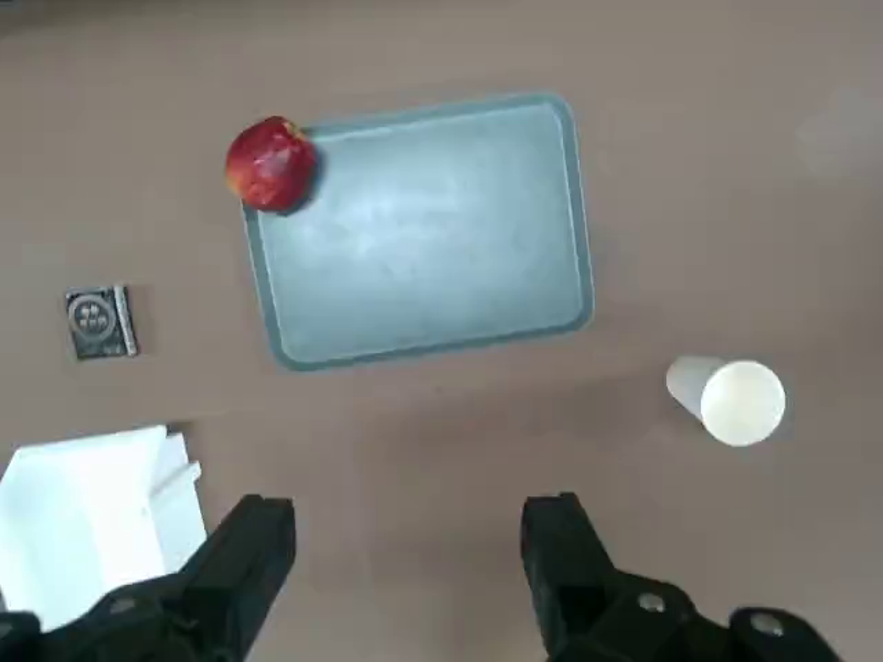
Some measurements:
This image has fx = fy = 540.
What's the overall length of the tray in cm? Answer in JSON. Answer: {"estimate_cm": 35.6}
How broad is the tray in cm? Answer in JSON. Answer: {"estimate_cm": 25.2}
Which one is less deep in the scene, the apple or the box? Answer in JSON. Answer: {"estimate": "apple"}
